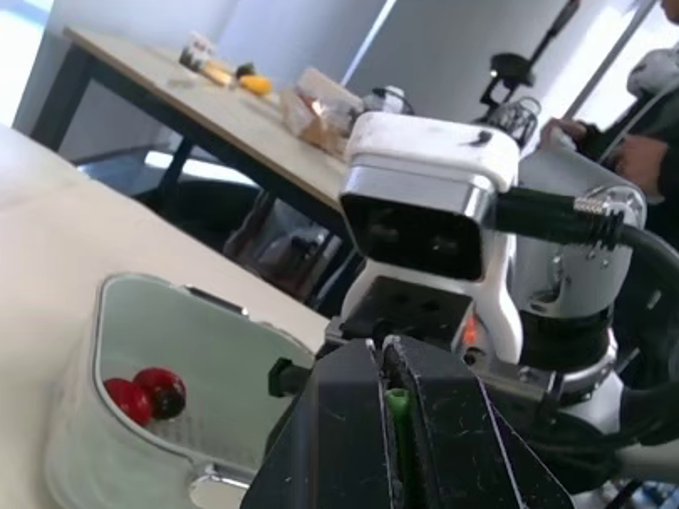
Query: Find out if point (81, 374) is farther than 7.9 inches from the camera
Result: yes
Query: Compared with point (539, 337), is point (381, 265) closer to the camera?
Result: yes
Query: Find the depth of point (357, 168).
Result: 7.3 inches
